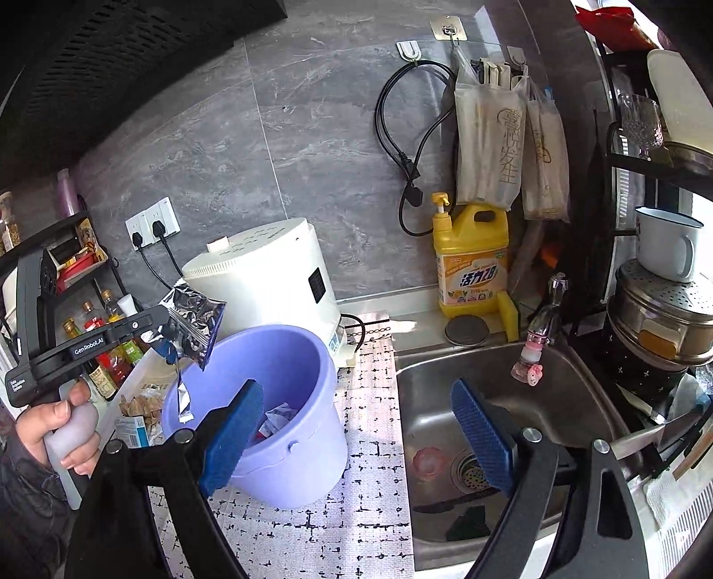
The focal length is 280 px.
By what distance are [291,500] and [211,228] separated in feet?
1.722

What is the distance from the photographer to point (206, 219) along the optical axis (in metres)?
0.502

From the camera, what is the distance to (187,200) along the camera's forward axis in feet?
1.572

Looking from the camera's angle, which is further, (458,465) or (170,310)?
(458,465)

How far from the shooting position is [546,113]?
29.5 centimetres

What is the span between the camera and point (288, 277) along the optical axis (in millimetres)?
341

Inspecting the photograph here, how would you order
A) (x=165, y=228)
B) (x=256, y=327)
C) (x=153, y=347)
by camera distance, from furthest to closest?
(x=165, y=228) > (x=256, y=327) > (x=153, y=347)

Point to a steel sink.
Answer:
(492, 397)

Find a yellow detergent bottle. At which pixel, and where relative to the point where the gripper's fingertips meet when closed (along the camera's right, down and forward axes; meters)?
(473, 263), offset (0.204, -0.110, 0.320)

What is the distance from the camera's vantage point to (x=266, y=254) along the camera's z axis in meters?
0.315

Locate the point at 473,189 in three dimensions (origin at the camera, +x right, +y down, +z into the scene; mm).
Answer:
(194, -192, 395)

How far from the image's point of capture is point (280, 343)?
12.76 inches

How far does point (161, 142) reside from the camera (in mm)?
407

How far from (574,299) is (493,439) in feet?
1.387

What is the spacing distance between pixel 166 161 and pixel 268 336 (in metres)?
0.480

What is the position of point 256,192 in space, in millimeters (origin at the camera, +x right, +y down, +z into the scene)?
(-195, -220, 478)

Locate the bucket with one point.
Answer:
(289, 446)

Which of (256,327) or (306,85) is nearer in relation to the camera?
(256,327)

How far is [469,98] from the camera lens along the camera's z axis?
32.3cm

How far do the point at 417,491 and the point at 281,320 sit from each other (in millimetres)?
340
